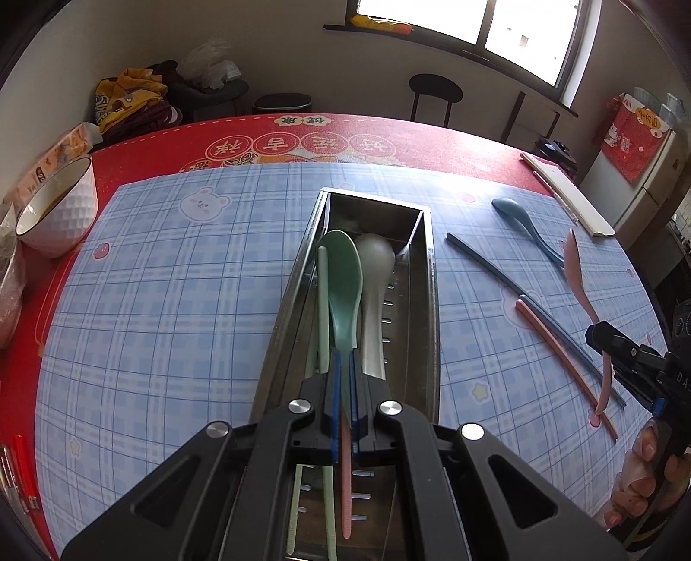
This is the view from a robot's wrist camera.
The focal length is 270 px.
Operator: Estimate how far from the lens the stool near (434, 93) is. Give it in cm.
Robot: Somewhere near 88.8 centimeters.
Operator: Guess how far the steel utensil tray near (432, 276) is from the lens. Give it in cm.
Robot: It's about 17.5 centimeters away.
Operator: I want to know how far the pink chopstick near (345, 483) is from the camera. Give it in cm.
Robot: Its depth is about 12.7 centimeters.
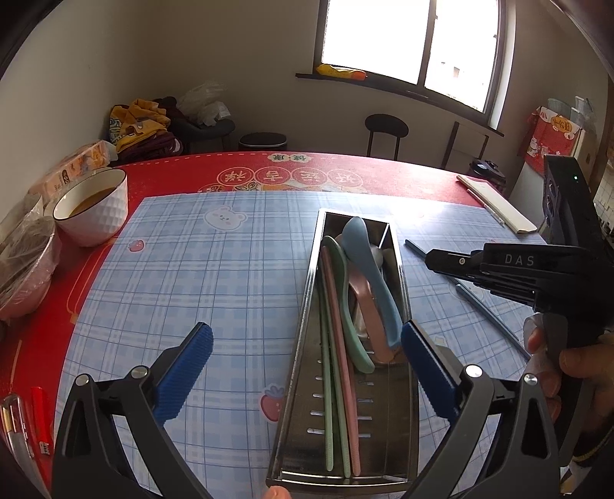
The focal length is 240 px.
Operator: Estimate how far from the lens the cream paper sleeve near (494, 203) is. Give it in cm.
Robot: Somewhere near 47.3 centimeters.
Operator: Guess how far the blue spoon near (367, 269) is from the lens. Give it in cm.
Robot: It's about 21.8 centimeters away.
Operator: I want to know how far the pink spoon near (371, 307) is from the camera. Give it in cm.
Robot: Its depth is about 20.8 centimeters.
